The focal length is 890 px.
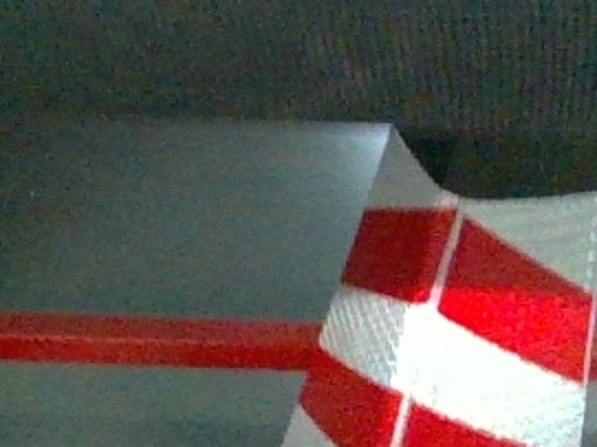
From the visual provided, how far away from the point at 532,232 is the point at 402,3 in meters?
0.436

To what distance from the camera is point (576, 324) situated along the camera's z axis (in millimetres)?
573

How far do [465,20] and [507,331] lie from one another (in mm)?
462

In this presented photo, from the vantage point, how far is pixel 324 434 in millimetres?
674

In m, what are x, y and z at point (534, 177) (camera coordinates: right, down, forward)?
(0.132, -0.027, 0.522)

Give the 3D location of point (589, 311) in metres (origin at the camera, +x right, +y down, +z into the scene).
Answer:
(0.178, 0.054, 0.575)

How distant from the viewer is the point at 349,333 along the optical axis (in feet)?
2.103

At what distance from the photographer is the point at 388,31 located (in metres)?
0.121

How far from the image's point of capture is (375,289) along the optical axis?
602mm

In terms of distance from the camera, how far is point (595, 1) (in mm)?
121

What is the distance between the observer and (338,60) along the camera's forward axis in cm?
12.4

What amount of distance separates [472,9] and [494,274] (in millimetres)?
434

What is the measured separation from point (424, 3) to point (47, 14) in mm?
50

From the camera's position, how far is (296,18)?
0.391ft

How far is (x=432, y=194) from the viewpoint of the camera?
53.4 cm

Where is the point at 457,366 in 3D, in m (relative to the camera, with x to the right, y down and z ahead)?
(0.096, 0.088, 0.563)
